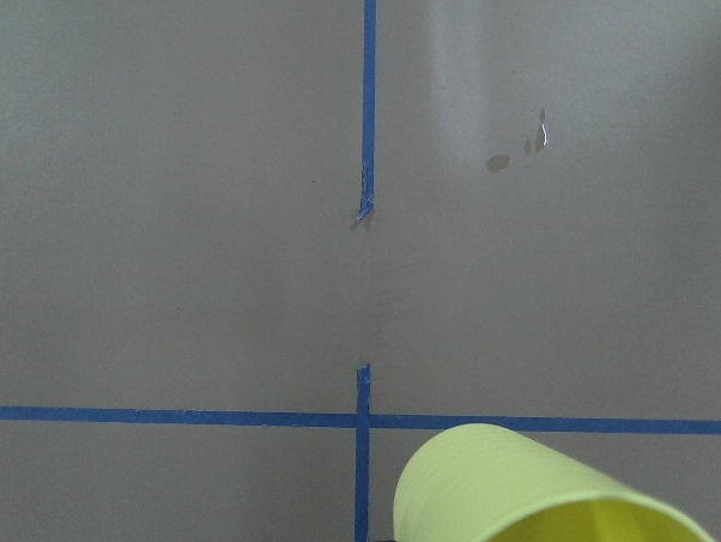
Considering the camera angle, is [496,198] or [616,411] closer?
[616,411]

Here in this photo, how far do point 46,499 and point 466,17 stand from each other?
493mm

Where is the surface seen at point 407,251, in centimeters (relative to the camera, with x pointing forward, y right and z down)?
(42.6, 3.6, -1.5)

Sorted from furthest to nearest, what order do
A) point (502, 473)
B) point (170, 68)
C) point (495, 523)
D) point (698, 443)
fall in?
point (170, 68)
point (698, 443)
point (502, 473)
point (495, 523)

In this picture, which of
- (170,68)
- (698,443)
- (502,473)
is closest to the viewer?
(502,473)

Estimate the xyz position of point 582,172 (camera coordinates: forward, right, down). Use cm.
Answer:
(43.5, 17.4, -7.7)

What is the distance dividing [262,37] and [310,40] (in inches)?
1.58

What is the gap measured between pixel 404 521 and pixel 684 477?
30.9cm

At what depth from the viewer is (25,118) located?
1.513ft

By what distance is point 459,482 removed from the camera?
0.542 feet

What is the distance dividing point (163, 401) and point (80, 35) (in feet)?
1.038

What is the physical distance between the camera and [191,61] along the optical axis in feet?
1.528

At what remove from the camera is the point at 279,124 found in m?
0.451

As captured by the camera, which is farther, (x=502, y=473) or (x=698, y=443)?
(x=698, y=443)

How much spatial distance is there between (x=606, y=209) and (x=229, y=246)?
29.2 cm

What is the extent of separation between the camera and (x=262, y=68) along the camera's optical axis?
46.2 centimetres

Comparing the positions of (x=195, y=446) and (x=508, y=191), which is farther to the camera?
(x=508, y=191)

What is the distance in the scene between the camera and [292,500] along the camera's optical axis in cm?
39.1

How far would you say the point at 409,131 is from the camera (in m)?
0.446

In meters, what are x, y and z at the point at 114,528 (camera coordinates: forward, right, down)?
(0.391, -0.174, 0.181)

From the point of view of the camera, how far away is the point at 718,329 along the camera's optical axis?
1.330ft

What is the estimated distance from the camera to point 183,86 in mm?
462

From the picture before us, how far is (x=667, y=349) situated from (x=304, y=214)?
288 mm
